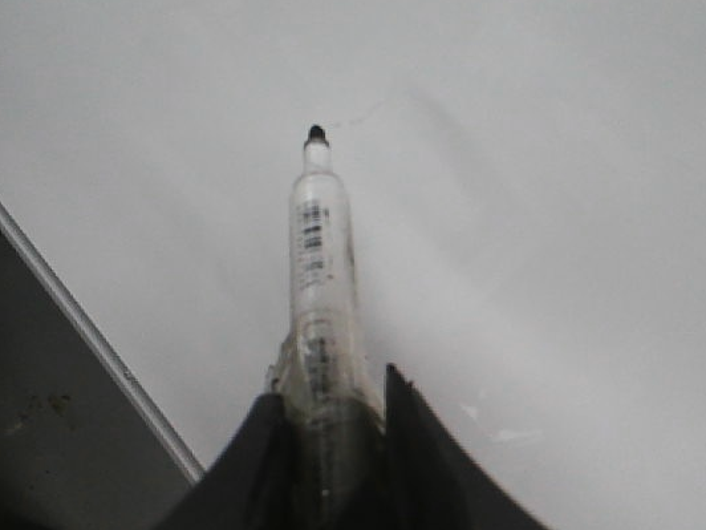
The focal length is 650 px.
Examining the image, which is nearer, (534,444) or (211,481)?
(211,481)

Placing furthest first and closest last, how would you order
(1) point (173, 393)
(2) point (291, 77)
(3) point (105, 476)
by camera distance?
1. (3) point (105, 476)
2. (1) point (173, 393)
3. (2) point (291, 77)

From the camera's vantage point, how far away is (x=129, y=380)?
1.330 feet

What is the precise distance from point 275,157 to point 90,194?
141 millimetres

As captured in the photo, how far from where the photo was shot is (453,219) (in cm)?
27.1

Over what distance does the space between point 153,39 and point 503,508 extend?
316mm

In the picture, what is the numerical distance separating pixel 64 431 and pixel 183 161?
0.85 metres

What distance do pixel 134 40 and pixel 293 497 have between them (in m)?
0.31

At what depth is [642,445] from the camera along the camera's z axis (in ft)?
0.81

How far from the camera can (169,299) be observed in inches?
14.27

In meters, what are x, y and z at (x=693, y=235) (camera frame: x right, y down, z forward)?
(0.122, -0.010, 0.241)

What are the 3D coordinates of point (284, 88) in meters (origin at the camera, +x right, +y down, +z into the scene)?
(-0.031, -0.081, 0.300)

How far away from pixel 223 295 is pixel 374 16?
15.4 centimetres

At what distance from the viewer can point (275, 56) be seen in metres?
0.30

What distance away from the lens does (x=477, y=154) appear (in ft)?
0.88

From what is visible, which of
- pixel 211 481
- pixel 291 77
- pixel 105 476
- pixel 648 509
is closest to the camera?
pixel 211 481

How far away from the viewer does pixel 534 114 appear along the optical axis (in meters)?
0.26

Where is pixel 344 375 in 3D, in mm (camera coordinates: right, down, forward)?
(-2, 20, 116)

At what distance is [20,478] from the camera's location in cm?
99.1

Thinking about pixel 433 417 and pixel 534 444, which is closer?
pixel 433 417

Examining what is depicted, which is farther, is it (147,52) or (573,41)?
(147,52)

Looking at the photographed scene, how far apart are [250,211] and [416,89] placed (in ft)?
0.32

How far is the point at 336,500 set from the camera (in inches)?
3.59
